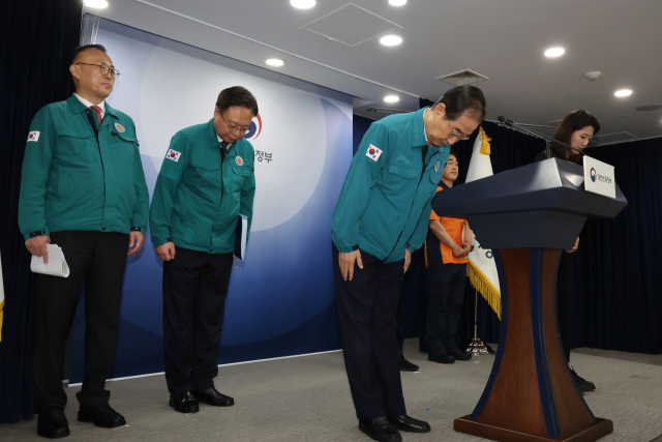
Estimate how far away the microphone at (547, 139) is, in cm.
181.5
